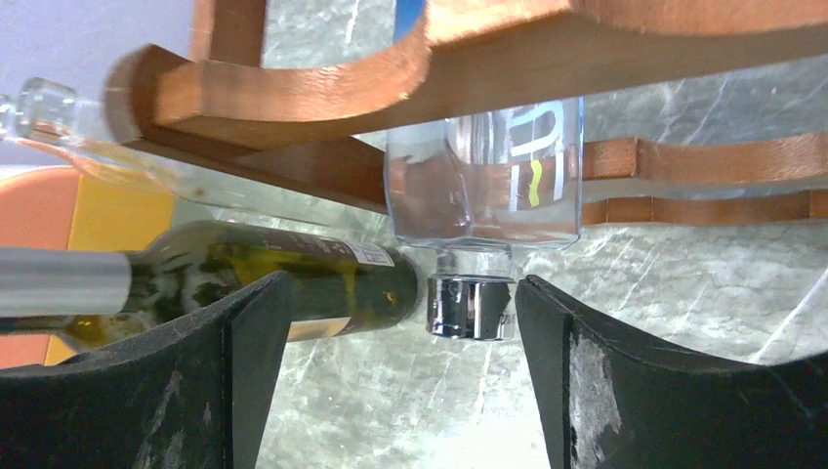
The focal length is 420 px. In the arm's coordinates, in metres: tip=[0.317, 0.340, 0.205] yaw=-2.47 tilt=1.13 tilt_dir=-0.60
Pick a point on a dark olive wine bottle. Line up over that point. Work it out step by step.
Dark olive wine bottle: pixel (125, 292)
Spot straight below the gripper: (423, 287)
Offset right in the picture: about -0.135 m
Offset up in the picture: about -0.001 m
Picture right, in the arm's axes = (cos(yaw), sin(yaw)) = (cos(-2.47), sin(-2.47)) = (-0.783, -0.622)
Picture up, in the arm's axes = (-sin(yaw), cos(yaw)) = (0.622, -0.783)
Move = offset right * picture right + offset up * picture up = -0.135 * (-0.783, -0.622) + (-0.001) * (0.622, -0.783) = (0.105, 0.085) m
Goal = tip + move = (0.317, 0.340) + (0.105, 0.085) = (0.422, 0.425) m
Distance to move = sqrt(0.105^2 + 0.085^2) = 0.135 m
Already lined up (within 0.02 m)? 0.135 >= 0.02, so no
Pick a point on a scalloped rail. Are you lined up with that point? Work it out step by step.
Scalloped rail: pixel (492, 54)
Spot straight below the gripper: (423, 287)
Offset right in the picture: about 0.058 m
Offset up in the picture: about 0.039 m
Picture right, in the arm's axes = (cos(yaw), sin(yaw)) = (cos(-2.47), sin(-2.47)) = (-0.783, -0.622)
Picture up, in the arm's axes = (-sin(yaw), cos(yaw)) = (0.622, -0.783)
Move = offset right * picture right + offset up * picture up = 0.058 * (-0.783, -0.622) + 0.039 * (0.622, -0.783) = (-0.021, -0.067) m
Goal = tip + move = (0.317, 0.340) + (-0.021, -0.067) = (0.296, 0.273) m
Distance to move = sqrt((-0.021)^2 + (-0.067)^2) = 0.070 m
Lined up (within 0.02 m)? 0.070 >= 0.02, so no
